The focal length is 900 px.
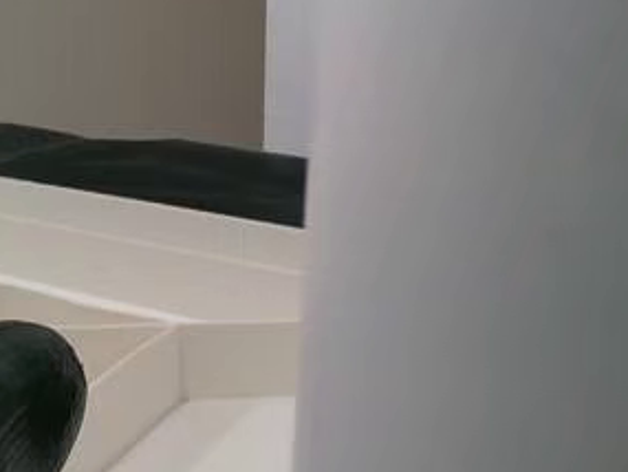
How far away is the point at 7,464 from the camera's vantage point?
74 millimetres

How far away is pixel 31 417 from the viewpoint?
0.266 ft

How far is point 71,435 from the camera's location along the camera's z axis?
9.1 centimetres

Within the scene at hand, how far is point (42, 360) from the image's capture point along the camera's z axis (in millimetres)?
87

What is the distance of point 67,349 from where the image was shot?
0.097 metres

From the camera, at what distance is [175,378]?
0.337 m
